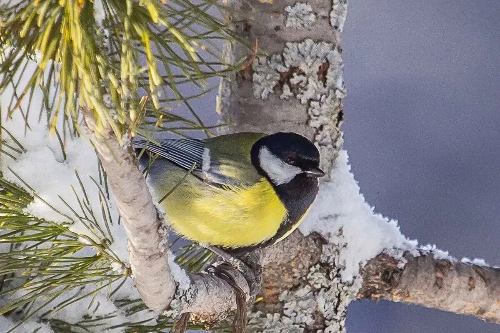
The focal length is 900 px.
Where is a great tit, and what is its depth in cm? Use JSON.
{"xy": [234, 186], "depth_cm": 45.7}
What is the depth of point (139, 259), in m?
0.359
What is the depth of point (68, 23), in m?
0.318
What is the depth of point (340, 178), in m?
0.465
